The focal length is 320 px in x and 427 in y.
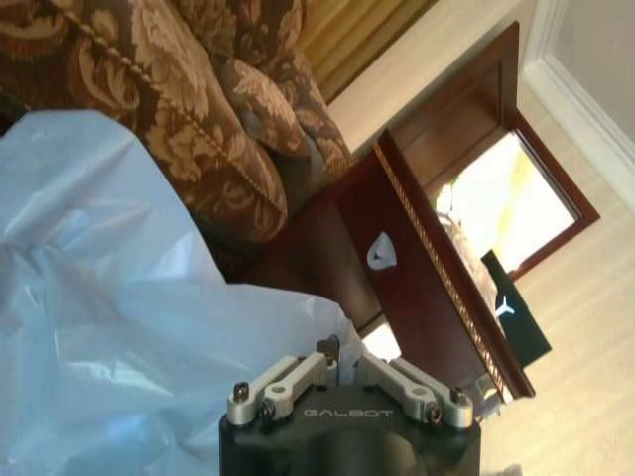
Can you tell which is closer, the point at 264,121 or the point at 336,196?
the point at 336,196

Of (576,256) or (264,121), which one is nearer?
(264,121)

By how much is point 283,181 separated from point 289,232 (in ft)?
2.141

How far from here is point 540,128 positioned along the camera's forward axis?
2.995 m

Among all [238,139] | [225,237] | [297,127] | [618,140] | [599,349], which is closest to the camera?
[238,139]

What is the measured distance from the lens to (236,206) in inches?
41.39

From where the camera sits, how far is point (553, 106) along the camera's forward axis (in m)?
2.984

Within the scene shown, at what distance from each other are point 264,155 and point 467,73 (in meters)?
1.974

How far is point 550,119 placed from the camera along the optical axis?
2.983 m

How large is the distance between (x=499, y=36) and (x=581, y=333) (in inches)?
72.05

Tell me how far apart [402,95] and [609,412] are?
235.2 cm

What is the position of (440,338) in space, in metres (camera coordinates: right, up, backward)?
(0.217, -0.135, -0.593)

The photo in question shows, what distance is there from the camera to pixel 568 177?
2.806m

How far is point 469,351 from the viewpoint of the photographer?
56.7 cm

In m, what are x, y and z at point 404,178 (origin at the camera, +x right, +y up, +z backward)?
(0.175, 0.100, -0.686)

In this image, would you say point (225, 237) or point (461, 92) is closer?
point (225, 237)

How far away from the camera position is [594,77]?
106.29 inches

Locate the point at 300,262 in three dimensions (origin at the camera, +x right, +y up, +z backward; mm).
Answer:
(-51, -38, -760)

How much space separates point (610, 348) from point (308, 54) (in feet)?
10.033

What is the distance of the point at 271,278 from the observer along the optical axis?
768mm

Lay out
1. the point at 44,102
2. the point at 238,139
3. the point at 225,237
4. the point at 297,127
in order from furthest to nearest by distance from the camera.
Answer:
the point at 297,127
the point at 225,237
the point at 238,139
the point at 44,102

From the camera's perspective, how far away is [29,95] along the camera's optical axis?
1.916 feet

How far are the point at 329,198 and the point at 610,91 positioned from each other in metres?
3.102
